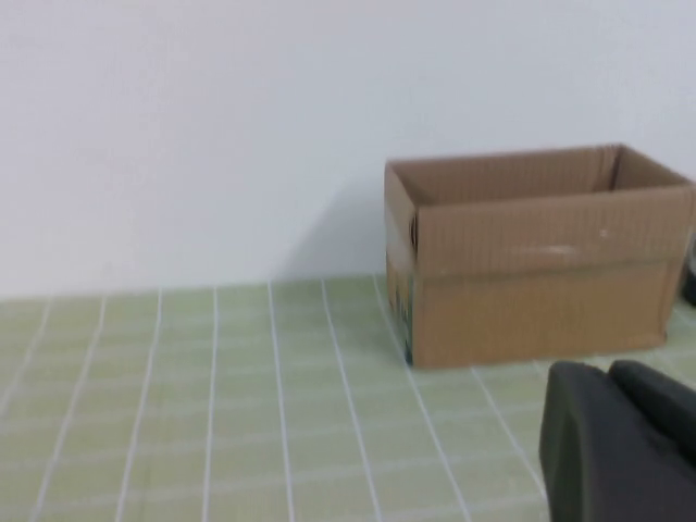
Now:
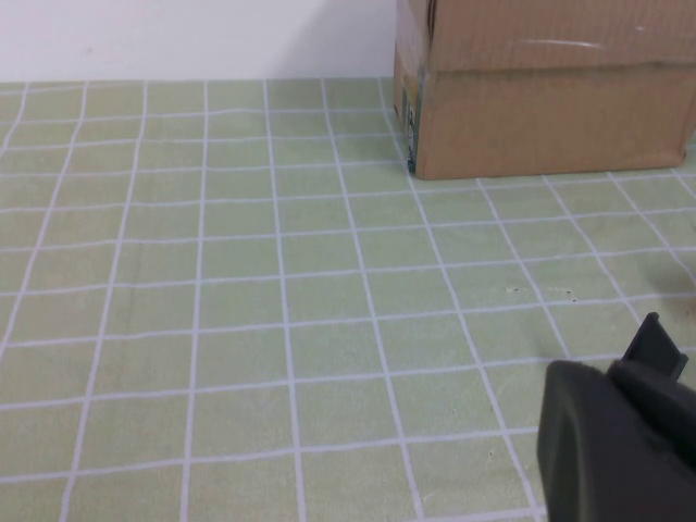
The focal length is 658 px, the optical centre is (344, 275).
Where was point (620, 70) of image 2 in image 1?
[590, 267]
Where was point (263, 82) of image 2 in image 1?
[268, 284]
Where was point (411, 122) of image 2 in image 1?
[405, 319]
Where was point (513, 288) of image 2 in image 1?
[516, 482]
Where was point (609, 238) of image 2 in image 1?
hidden
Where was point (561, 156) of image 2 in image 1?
[548, 344]
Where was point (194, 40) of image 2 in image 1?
[205, 253]
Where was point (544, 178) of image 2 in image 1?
[535, 365]
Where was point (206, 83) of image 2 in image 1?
[215, 288]
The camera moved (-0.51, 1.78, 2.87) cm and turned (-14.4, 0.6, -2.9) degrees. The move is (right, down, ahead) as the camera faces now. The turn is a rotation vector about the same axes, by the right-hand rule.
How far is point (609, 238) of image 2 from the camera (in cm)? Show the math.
Same point in image 1: hidden, so can't triangulate
Depth ≈ 42.5 cm
